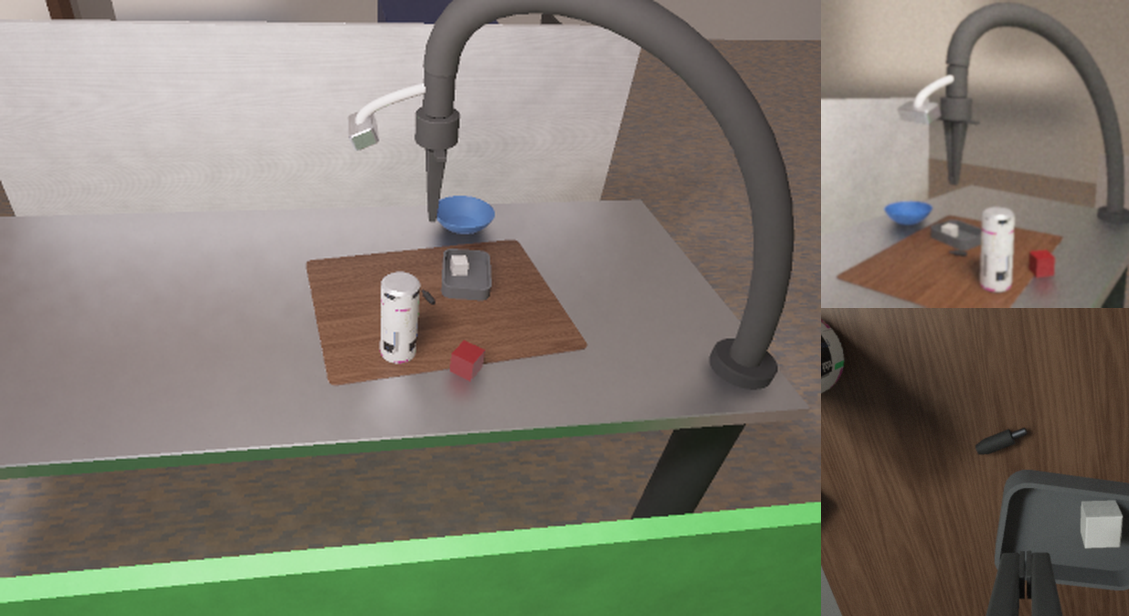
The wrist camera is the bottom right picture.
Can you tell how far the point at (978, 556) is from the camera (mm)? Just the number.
337
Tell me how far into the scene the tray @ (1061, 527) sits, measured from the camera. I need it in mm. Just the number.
317
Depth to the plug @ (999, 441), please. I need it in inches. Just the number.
11.2
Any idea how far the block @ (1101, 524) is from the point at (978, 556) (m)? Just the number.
0.106
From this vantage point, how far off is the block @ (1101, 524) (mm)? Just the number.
283
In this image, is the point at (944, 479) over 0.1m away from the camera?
yes
